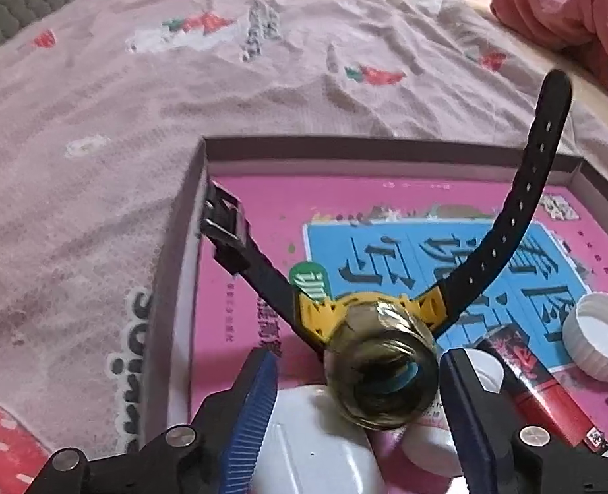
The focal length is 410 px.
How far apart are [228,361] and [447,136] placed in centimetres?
28.2

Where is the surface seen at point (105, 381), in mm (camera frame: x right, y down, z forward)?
(-89, 58, 158)

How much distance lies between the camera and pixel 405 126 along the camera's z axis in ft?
1.124

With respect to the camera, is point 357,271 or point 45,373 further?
point 357,271

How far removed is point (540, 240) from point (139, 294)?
24.5cm

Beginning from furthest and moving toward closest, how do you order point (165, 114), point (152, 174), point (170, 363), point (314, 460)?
point (165, 114)
point (152, 174)
point (170, 363)
point (314, 460)

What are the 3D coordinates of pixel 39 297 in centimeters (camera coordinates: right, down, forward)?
(-13.8, 2.5, 17.8)

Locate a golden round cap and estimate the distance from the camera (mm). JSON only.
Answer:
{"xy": [382, 374], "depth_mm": 124}

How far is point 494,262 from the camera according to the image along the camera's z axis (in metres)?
0.139

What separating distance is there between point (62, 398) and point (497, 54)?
25.66 inches

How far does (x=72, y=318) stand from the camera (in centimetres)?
17.7

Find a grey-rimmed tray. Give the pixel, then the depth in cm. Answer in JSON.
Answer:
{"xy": [368, 147], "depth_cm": 26.4}

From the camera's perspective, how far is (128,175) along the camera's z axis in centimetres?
25.6

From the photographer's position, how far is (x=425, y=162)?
0.894ft

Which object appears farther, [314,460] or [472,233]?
[472,233]

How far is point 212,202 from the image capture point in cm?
12.0

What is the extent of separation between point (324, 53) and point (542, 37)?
2.220 ft

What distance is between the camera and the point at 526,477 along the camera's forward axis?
0.198 ft

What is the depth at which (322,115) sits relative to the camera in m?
0.345
